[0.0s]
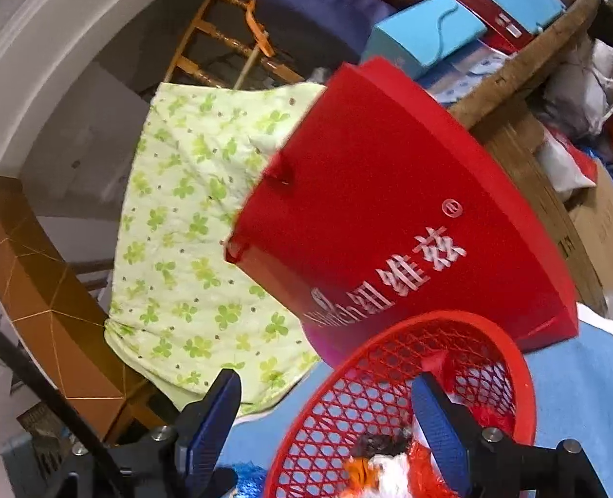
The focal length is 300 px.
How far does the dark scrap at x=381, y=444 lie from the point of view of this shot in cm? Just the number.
25.7

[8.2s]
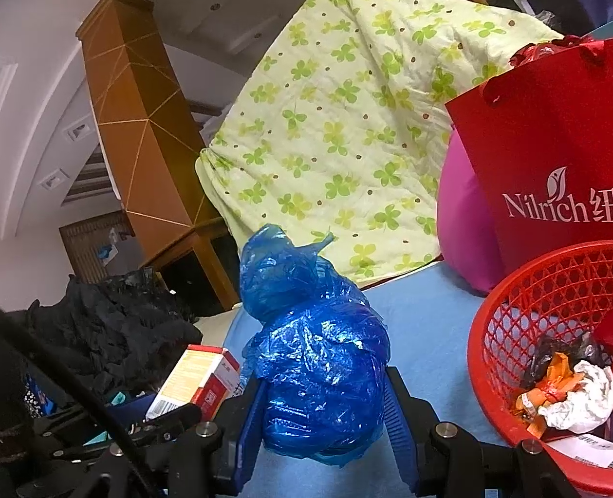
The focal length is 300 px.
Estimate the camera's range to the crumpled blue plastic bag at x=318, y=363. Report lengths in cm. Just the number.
10.1

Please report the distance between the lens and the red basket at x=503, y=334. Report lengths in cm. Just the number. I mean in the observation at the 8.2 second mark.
20.6

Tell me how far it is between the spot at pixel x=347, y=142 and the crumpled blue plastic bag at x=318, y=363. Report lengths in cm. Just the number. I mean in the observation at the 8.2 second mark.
114.2

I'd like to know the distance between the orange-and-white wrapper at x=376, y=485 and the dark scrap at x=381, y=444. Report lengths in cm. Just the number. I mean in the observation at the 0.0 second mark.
6.8

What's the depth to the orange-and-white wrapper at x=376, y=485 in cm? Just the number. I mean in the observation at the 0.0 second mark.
19.1

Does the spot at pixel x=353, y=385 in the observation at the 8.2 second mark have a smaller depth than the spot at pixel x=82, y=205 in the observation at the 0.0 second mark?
yes

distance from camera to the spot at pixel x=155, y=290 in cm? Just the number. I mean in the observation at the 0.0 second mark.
125.4

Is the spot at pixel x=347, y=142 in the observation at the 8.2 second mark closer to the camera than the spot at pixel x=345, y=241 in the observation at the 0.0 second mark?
no

